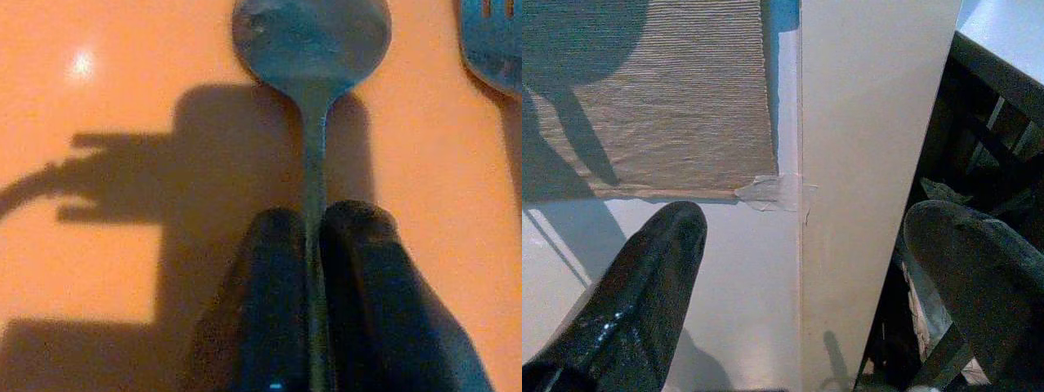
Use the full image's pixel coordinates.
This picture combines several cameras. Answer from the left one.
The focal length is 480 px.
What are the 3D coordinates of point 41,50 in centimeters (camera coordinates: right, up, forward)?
(-5.7, 3.7, 12.3)

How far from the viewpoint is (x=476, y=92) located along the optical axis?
4.55 inches

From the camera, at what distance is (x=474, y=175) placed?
0.109m

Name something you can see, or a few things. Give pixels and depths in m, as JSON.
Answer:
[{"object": "plate", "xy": [129, 42], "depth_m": 0.124}, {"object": "spoon", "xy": [310, 17], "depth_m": 0.121}]

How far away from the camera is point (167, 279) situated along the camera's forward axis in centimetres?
10.4

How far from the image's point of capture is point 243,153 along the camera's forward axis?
112 mm

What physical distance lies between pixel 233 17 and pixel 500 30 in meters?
0.069

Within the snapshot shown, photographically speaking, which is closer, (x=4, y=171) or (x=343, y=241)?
(x=343, y=241)

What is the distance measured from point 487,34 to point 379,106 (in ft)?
0.114

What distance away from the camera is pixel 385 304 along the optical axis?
65 mm

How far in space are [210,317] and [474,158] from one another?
74mm

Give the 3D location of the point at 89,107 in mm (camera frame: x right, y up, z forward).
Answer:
(-42, 22, 118)

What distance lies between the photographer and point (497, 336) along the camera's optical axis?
9.5 centimetres

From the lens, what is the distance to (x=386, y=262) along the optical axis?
72mm

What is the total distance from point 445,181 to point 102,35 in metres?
0.094

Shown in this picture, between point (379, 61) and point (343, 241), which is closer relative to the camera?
point (343, 241)

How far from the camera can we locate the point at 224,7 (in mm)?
127
